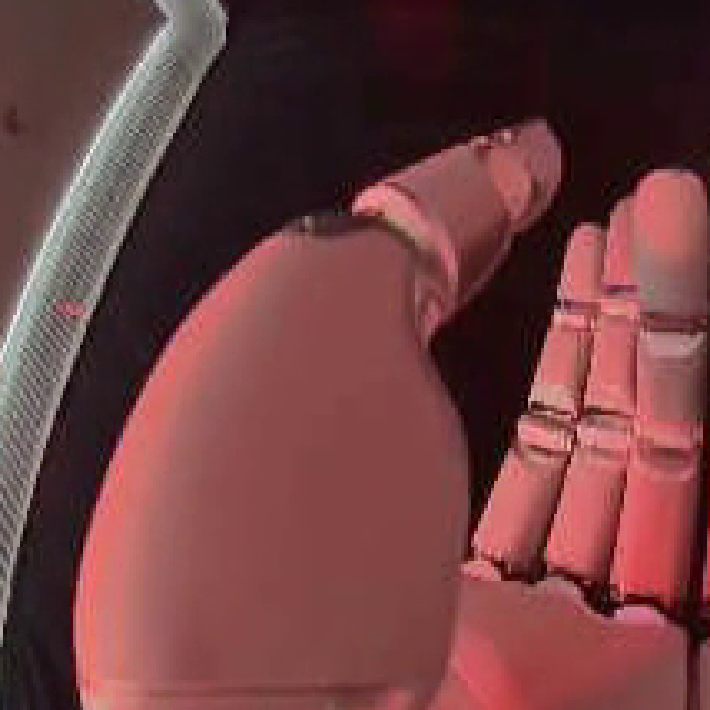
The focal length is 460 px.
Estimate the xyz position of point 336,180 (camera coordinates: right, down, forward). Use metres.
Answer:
(-0.041, -0.268, 0.848)

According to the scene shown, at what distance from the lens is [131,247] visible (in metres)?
1.18

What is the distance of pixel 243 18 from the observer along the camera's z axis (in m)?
1.29

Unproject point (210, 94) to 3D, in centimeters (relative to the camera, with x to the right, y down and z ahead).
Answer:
(-44.4, -59.7, 121.8)

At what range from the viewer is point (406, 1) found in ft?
2.98

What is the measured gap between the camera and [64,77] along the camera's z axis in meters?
1.11

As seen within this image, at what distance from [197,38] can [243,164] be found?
23.39 inches

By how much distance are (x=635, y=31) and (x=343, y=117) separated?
1.939 feet

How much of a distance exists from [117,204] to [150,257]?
0.769 ft

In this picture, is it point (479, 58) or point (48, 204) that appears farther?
point (48, 204)

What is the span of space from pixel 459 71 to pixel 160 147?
923mm

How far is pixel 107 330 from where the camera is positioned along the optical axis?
3.674 feet

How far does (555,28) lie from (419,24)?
30.8 cm

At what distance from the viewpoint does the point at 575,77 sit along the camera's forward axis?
0.64m

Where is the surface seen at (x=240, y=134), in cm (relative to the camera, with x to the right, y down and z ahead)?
(-29.9, -43.3, 106.8)

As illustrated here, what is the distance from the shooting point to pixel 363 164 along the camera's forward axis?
0.82m

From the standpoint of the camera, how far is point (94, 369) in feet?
3.63

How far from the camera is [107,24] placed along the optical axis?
1163mm

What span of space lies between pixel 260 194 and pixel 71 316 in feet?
2.11

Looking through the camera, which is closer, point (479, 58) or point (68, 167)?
point (479, 58)
